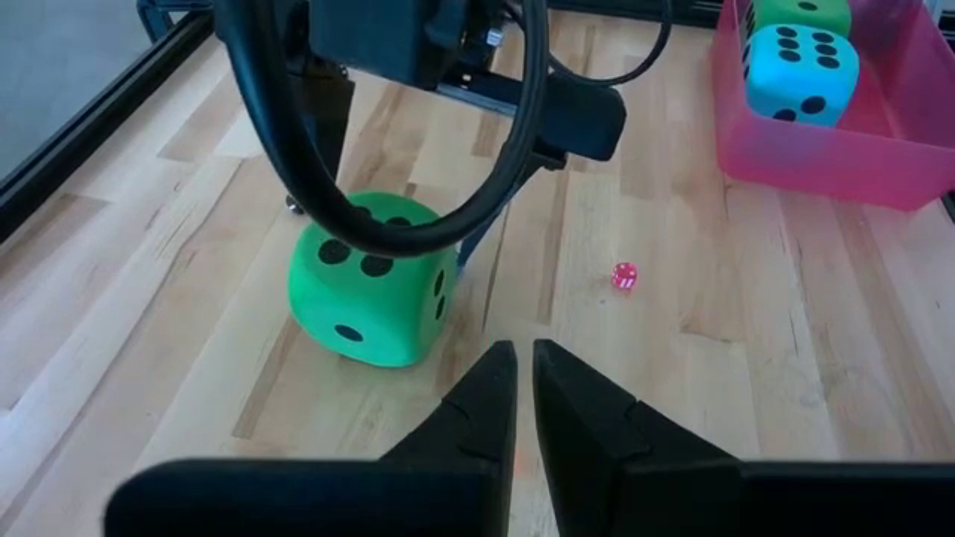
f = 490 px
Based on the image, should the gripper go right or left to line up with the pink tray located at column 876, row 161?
right
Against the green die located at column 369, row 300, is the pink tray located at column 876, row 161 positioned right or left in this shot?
right
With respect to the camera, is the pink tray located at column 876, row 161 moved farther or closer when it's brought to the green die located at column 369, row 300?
closer
